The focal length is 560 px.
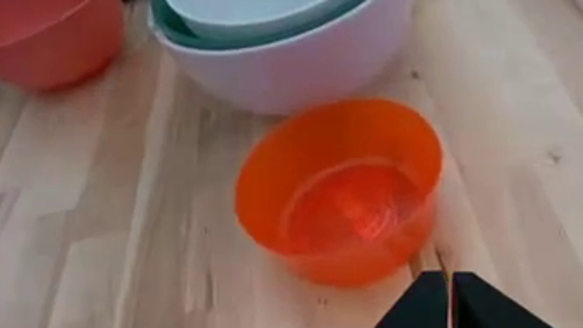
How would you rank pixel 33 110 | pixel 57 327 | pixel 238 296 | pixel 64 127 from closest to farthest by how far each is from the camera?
pixel 238 296 → pixel 57 327 → pixel 64 127 → pixel 33 110

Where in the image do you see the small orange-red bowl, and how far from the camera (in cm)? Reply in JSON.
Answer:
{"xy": [343, 188], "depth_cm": 36.0}

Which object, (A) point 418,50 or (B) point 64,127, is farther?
(B) point 64,127

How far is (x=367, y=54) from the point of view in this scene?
35.4 cm

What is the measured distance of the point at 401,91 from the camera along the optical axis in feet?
1.337

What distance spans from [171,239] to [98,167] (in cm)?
11.5

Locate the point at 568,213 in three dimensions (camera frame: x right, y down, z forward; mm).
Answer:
(154, 27, 289)

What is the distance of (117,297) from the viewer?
0.360m

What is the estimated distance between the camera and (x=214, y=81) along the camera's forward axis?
36.7 cm

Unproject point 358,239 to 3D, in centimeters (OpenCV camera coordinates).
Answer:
(4.0, 4.5, 32.7)

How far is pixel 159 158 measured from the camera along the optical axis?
44.5cm

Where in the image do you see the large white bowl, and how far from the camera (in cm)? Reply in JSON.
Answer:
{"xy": [313, 48], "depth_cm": 33.3}

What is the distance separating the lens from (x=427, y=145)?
0.320m

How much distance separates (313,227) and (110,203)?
16.2cm

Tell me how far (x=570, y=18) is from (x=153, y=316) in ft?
1.191

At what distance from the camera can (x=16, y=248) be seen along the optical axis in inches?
16.70

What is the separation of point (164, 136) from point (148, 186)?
0.053 meters

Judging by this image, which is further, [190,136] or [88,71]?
[88,71]

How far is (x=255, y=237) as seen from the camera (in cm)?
30.9
